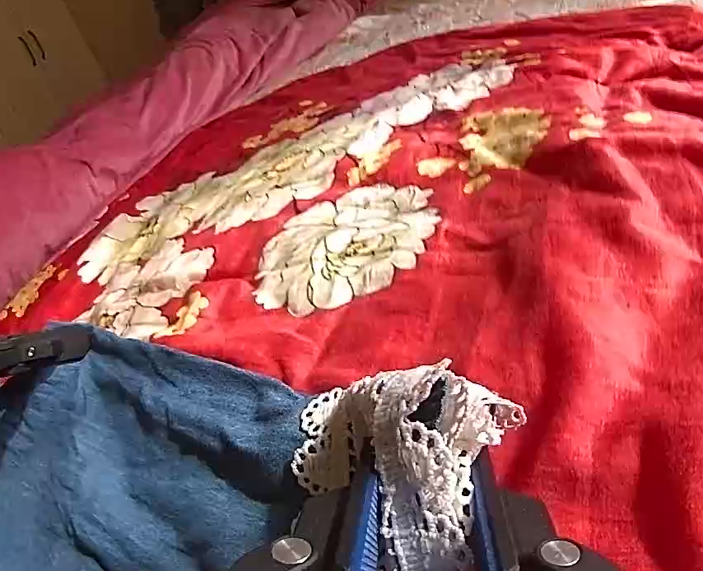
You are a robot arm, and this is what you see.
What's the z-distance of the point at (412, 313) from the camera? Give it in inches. ~8.3 in
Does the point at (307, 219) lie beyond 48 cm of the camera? no
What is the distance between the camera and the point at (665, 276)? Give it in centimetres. ~15.8 cm
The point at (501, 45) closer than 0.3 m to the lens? no
